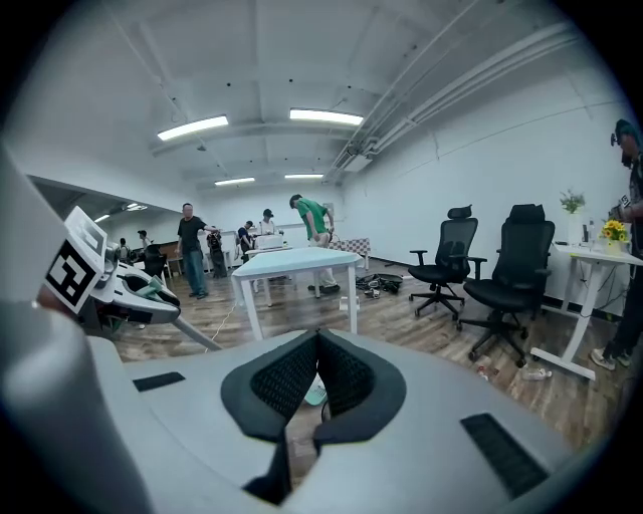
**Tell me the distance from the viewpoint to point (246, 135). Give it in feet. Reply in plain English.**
Point (246, 135) sits 8.9 ft from the camera.

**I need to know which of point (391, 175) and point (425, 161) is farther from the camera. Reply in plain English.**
For point (391, 175) versus point (425, 161), the deeper object is point (391, 175).

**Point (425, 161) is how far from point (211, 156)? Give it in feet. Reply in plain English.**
Measured point to point, point (211, 156) and point (425, 161) are 17.0 ft apart.

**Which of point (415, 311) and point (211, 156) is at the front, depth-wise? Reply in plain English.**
Depth-wise, of point (415, 311) and point (211, 156), the nearer is point (415, 311).

